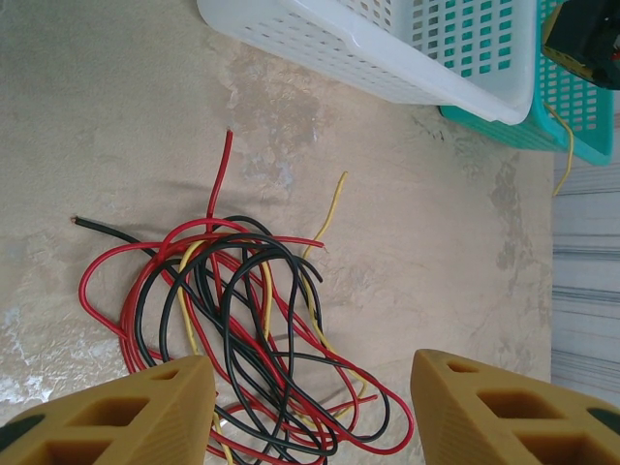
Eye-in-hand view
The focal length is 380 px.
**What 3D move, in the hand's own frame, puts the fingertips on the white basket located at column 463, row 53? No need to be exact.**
right by 5 inches, up by 3 inches and forward by 11 inches

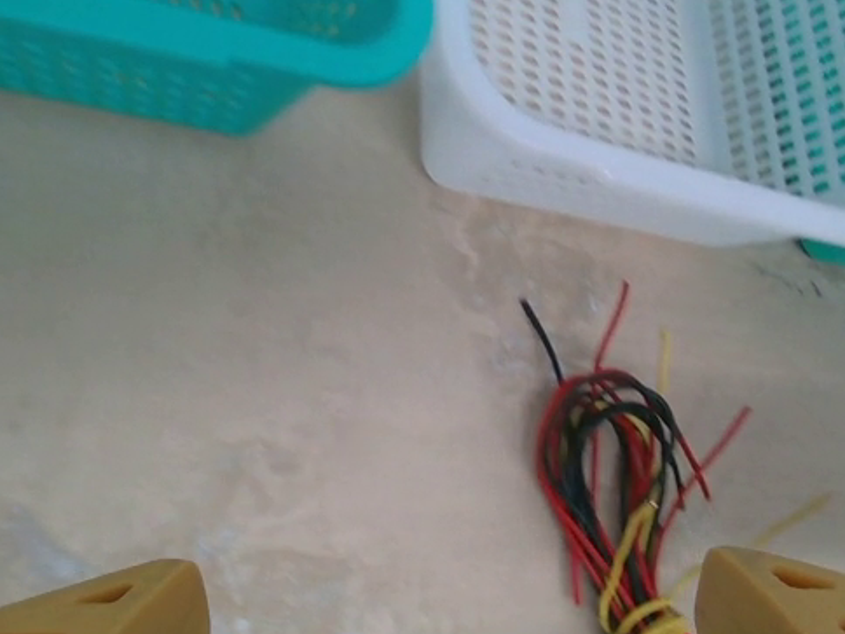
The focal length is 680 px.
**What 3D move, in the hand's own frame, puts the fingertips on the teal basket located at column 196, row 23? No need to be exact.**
left by 3 inches, up by 3 inches and forward by 5 inches

